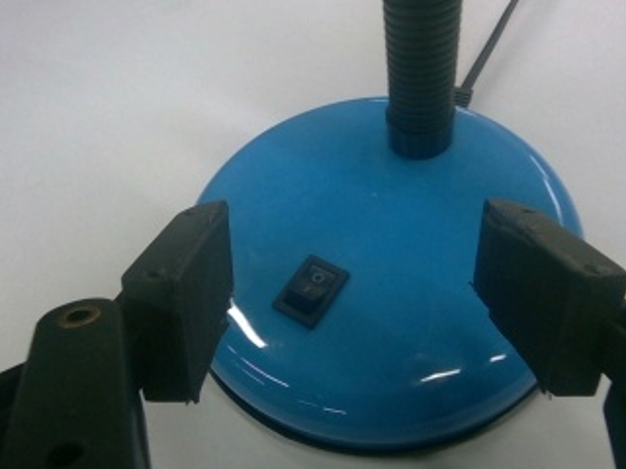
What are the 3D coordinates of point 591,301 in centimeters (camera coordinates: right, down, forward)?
(4.7, 1.1, 7.0)

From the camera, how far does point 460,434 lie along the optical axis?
118 mm

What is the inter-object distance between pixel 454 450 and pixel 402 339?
3.7 cm

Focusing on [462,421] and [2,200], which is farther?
[2,200]

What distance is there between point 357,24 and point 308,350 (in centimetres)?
21.2

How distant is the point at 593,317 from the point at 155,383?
0.252ft

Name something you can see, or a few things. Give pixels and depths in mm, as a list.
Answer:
- black rocker switch (312, 290): 128 mm

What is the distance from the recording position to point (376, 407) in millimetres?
111

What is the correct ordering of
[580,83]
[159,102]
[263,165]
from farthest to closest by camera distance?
[159,102] > [580,83] > [263,165]

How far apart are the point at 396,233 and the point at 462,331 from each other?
3.7 cm

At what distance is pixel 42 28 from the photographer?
34.0cm

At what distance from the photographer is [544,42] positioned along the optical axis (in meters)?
0.22

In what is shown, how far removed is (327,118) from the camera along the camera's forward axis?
17.4 cm

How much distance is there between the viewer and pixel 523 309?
0.275 feet

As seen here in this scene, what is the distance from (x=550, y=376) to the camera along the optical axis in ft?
0.25

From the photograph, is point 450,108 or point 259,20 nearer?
point 450,108

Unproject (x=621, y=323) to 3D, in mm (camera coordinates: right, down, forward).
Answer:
(53, 15, 71)

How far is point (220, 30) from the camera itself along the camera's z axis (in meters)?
0.28
